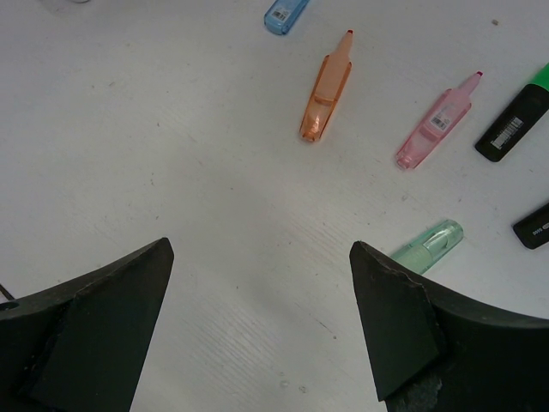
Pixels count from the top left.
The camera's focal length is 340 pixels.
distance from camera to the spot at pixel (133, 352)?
11.1 cm
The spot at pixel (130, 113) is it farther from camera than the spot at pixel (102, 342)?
Yes
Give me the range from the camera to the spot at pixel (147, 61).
33.2 cm
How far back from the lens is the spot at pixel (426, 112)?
30.4 cm
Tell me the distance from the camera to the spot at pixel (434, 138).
28.9 cm
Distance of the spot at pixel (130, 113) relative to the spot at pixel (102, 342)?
28.1 cm
